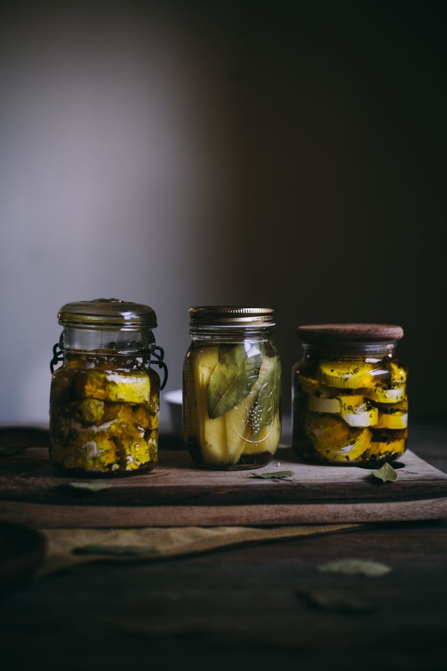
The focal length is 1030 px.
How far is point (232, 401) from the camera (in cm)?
91.5
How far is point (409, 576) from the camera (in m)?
0.758
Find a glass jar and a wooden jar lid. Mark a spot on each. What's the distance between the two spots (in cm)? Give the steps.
Glass jar: pixel (105, 390), depth ≈ 89.1 cm
Wooden jar lid: pixel (350, 332), depth ≈ 94.7 cm
Gap across the image ≈ 22.4 cm
Depth gap = 94.7 - 89.1 = 5.6 cm
Straight-line distance = √(gap across the image² + depth gap²) = √(22.4² + 5.6²) = 23.1 cm
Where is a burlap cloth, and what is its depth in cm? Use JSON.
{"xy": [161, 542], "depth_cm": 80.6}
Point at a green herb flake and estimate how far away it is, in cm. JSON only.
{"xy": [114, 550], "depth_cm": 78.2}
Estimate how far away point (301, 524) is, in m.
0.852
